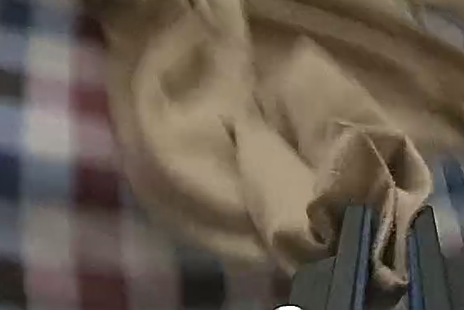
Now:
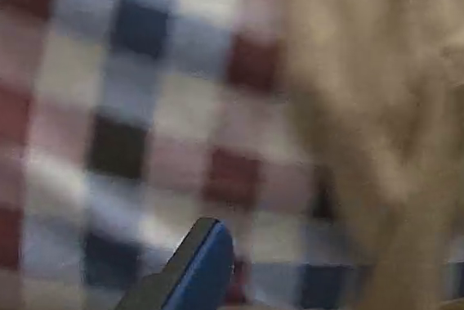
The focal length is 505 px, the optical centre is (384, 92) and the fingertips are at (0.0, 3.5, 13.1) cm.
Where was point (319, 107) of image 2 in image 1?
[164, 213]
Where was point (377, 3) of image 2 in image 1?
[203, 107]
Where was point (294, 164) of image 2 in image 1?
[156, 266]
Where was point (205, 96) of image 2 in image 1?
[63, 223]
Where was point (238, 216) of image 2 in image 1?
out of view
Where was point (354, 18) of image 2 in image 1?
[183, 125]
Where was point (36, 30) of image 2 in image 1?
out of view
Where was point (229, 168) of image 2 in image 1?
[97, 281]
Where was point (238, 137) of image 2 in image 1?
[100, 254]
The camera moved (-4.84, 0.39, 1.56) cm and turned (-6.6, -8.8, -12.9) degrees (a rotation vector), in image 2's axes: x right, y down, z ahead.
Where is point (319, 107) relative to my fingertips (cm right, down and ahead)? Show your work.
In image 1: (164, 213)
Lens distortion: too large to triangulate
Depth ≈ 21.9 cm
Right of the camera = (x - centre x) × depth / focal length = (319 - 384) × 21.9 / 505 = -2.8 cm
Down from the camera = (y - centre y) × depth / focal length = (107 - 92) × 21.9 / 505 = 0.7 cm
Offset = (right, down, depth) - fingertips = (-2.8, 0.7, 21.9) - (0.0, 3.5, 13.1) = (-2.8, -2.8, 8.8) cm
If I closed now, would that point be between the fingertips? no
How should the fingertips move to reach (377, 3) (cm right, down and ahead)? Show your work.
In image 1: (203, 107)
Lens distortion: too large to triangulate
Depth ≈ 24.6 cm
Right of the camera = (x - centre x) × depth / focal length = (377 - 384) × 24.6 / 505 = -0.3 cm
Down from the camera = (y - centre y) × depth / focal length = (3 - 92) × 24.6 / 505 = -4.3 cm
Offset = (right, down, depth) - fingertips = (-0.3, -4.3, 24.6) - (0.0, 3.5, 13.1) = (-0.3, -7.8, 11.5) cm
If I closed now, would that point be between the fingertips? no
